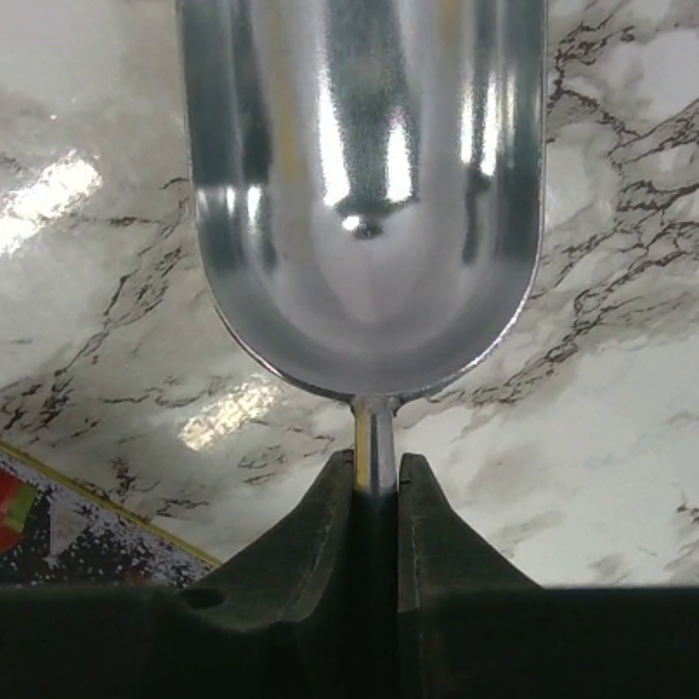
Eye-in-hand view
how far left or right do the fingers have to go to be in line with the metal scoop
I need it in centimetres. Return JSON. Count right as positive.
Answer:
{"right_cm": -0.1}
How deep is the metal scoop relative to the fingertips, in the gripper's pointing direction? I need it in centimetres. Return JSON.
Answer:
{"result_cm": 2.6}
